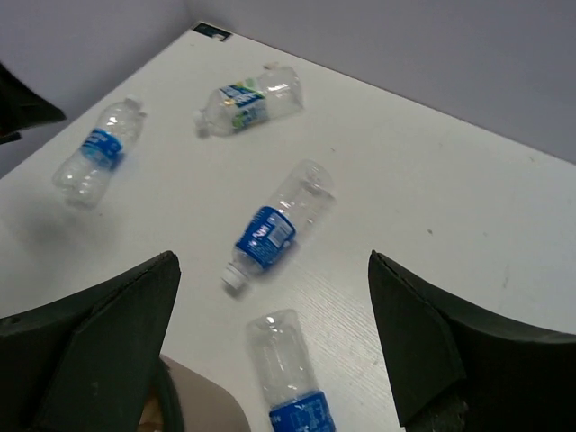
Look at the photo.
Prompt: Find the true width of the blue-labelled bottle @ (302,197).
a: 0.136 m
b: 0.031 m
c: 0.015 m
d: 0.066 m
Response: d

